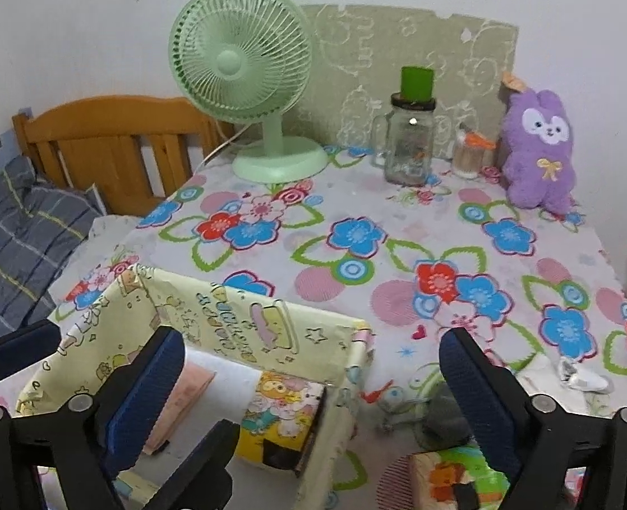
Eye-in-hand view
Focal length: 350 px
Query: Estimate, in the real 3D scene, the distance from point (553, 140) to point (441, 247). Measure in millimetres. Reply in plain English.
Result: A straight line from point (553, 140) to point (441, 247) would be 285 mm long.
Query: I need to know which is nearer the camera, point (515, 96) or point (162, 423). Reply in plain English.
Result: Of point (515, 96) and point (162, 423), the camera is closer to point (162, 423).
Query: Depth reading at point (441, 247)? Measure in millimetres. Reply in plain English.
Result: Measured from the camera, point (441, 247) is 415 mm away.
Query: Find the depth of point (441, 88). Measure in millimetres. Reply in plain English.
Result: The camera is separated from point (441, 88) by 547 mm.
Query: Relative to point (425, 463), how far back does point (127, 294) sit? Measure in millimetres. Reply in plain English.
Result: The depth offset of point (127, 294) relative to point (425, 463) is 51 mm.
